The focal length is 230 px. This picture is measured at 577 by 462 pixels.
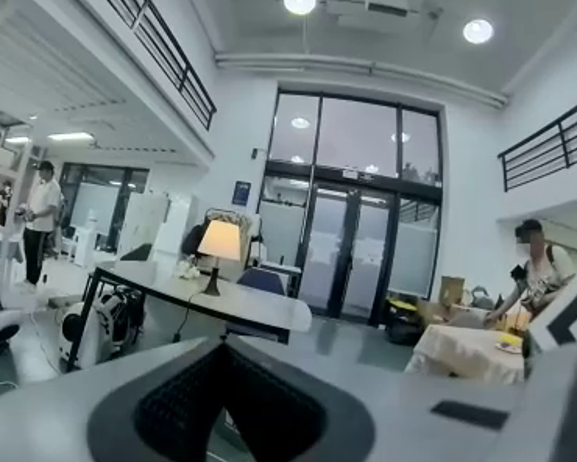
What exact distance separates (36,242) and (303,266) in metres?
4.183

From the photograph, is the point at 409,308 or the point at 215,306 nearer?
the point at 215,306

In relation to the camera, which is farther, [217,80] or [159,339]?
[217,80]

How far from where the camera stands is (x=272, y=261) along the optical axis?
14.219ft

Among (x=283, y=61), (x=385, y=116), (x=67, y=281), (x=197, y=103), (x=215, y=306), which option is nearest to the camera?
(x=215, y=306)

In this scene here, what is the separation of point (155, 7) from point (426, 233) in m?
5.626

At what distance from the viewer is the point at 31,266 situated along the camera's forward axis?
1819 millimetres

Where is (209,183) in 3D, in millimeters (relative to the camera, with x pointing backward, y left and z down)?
(-4230, 1456, -911)

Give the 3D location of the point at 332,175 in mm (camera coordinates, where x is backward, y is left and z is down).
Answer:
(-4500, -852, -1025)

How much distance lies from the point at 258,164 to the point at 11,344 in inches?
167.55

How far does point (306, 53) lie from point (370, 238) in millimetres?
3689

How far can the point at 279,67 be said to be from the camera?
165.92 inches

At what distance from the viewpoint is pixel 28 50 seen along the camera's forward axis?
1114mm

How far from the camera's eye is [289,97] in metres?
4.746

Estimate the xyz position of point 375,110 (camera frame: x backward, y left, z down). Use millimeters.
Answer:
(-4753, -1917, -2473)

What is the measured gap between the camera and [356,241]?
4450 mm

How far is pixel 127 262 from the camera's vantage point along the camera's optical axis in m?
1.255

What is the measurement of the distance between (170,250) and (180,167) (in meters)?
1.755

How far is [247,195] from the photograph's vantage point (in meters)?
4.229

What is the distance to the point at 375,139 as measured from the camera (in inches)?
183.06

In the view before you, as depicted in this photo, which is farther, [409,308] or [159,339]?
[409,308]

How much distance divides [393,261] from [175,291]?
424.0cm

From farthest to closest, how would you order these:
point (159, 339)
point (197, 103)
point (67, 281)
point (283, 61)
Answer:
point (283, 61)
point (197, 103)
point (67, 281)
point (159, 339)
